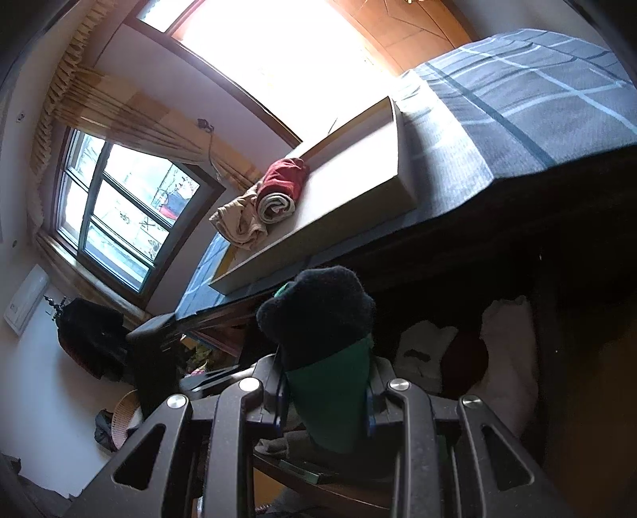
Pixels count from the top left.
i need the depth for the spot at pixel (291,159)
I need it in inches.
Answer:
About 15.5in
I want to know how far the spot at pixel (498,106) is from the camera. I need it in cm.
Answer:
About 13.2cm
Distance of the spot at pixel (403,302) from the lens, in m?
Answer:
About 0.292m
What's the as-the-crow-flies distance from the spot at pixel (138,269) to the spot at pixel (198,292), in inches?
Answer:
About 84.0in
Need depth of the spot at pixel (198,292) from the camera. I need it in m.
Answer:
About 0.464m
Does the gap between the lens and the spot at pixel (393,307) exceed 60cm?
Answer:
No
